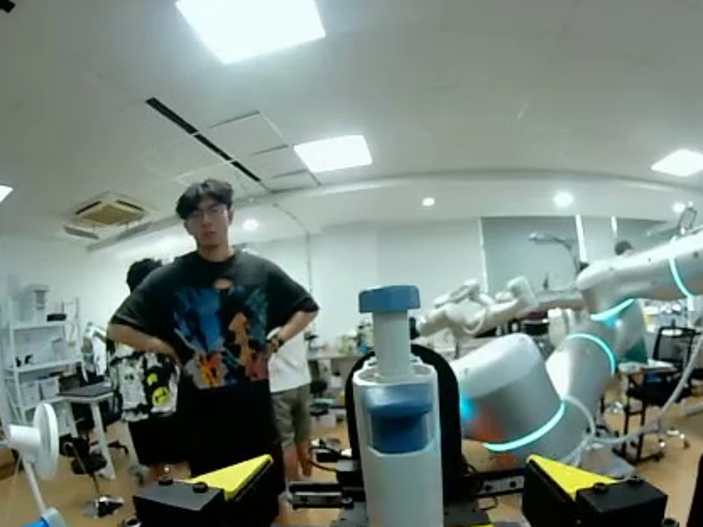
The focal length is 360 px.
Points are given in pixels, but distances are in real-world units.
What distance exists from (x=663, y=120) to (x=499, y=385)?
10.815 feet

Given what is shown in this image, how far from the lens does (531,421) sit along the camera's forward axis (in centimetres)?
29.1

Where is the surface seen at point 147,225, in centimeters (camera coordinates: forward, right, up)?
(413.5, -264.6, 60.0)

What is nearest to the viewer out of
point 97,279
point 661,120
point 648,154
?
point 661,120

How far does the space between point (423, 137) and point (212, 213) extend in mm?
2248

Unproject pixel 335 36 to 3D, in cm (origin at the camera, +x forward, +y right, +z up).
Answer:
(166.2, -12.6, 124.1)

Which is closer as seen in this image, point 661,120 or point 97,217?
point 661,120

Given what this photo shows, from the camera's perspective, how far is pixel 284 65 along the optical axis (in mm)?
1865

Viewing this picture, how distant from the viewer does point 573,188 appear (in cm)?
373.9

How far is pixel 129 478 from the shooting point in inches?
88.48

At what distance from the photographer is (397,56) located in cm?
186.1

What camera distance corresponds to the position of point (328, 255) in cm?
542.6

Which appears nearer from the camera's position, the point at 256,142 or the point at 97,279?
the point at 256,142

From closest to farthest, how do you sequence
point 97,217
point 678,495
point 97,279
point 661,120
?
1. point 678,495
2. point 661,120
3. point 97,217
4. point 97,279

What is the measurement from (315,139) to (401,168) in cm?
112.6

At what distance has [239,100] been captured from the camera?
2.153 meters

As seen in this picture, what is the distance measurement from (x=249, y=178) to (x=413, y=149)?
1.611 m

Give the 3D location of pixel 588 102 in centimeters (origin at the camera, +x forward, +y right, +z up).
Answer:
(208.5, 169.4, 132.6)

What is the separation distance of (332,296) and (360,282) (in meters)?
0.471

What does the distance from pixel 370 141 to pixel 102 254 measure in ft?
13.924

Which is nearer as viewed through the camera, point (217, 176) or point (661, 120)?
point (661, 120)

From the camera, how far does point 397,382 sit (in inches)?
3.30

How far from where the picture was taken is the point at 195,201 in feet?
3.932
